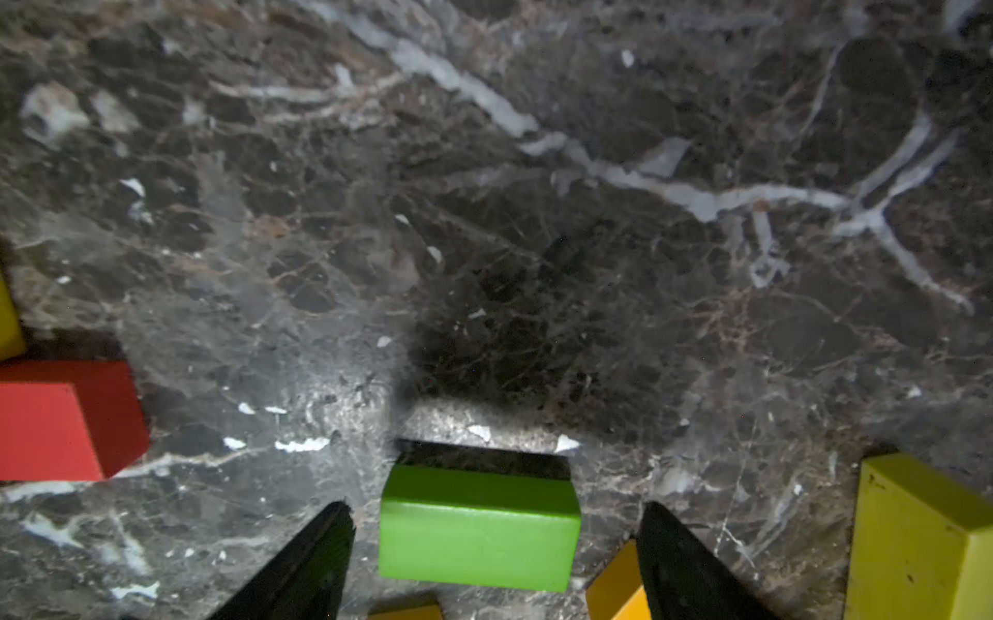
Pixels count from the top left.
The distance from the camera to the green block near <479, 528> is 0.11 m.
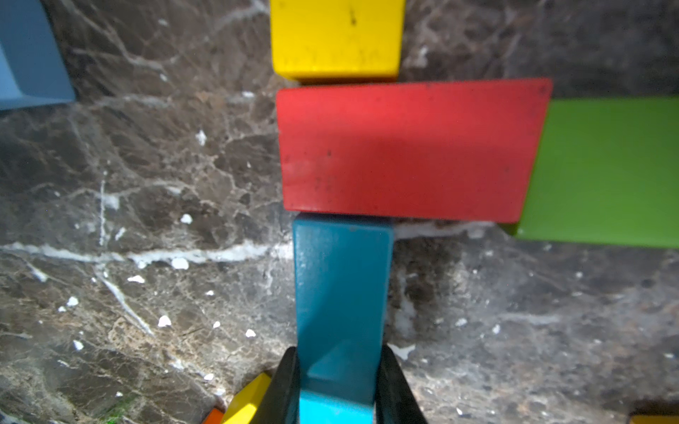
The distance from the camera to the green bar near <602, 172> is 0.05 m.
